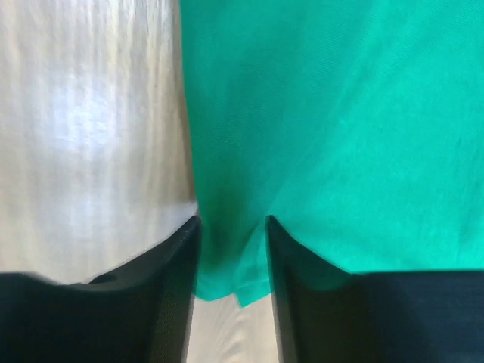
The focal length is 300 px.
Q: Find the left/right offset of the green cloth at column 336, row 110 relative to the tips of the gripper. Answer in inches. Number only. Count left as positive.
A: -2.0
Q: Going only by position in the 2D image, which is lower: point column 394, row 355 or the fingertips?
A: point column 394, row 355
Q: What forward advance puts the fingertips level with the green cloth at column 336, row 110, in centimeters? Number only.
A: 4.0
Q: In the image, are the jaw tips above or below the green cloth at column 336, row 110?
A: below
